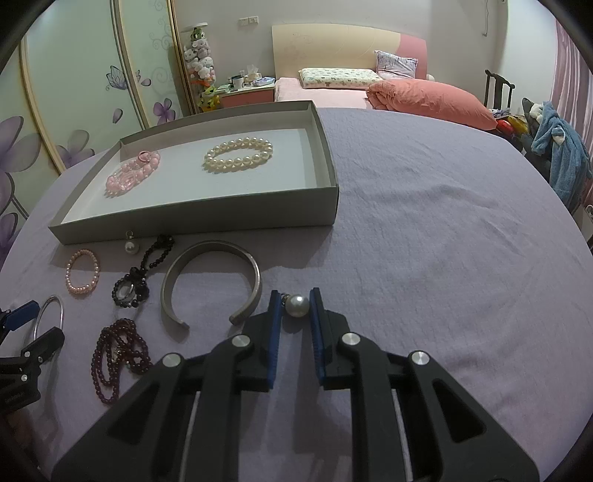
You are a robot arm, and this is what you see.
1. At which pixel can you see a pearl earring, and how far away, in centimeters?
(296, 305), 11.8 cm
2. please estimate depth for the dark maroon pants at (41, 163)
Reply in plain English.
I can't see the dark maroon pants here.
